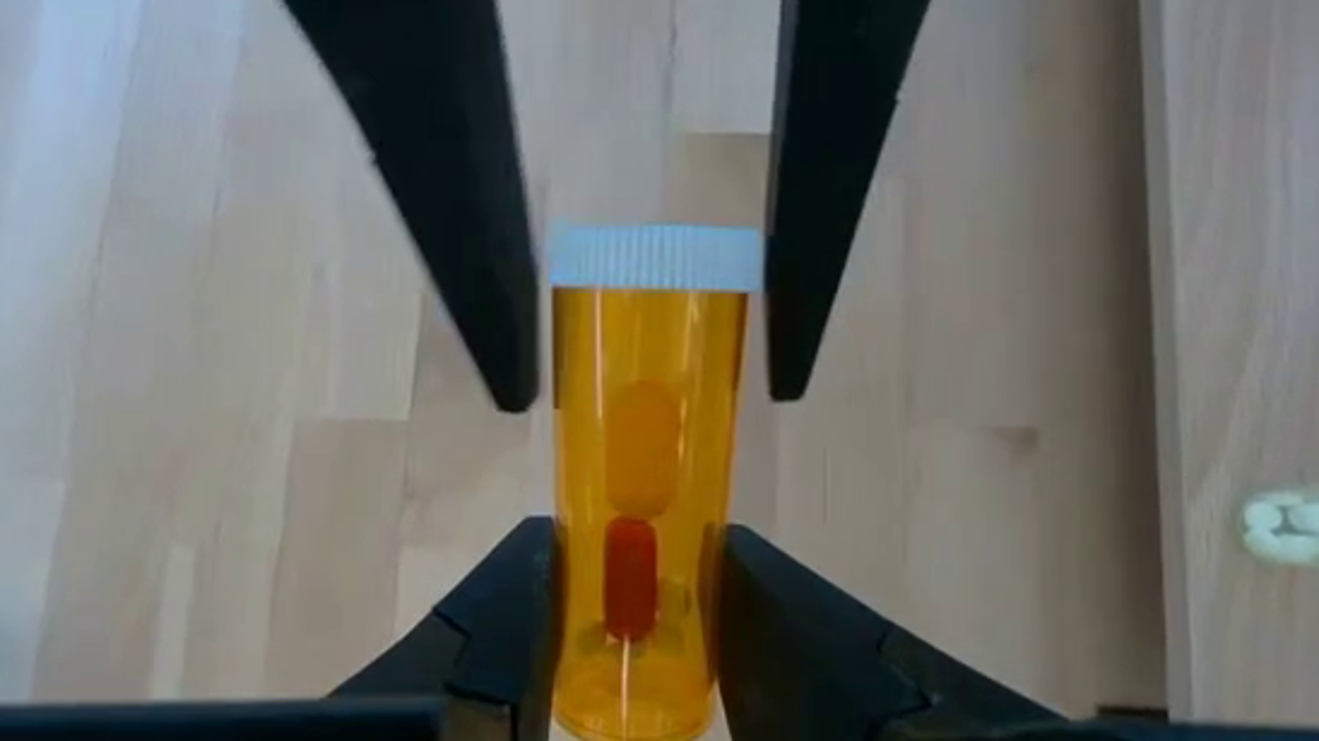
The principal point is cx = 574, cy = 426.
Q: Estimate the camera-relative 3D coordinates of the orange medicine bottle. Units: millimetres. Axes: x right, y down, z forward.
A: (10, -17, 92)
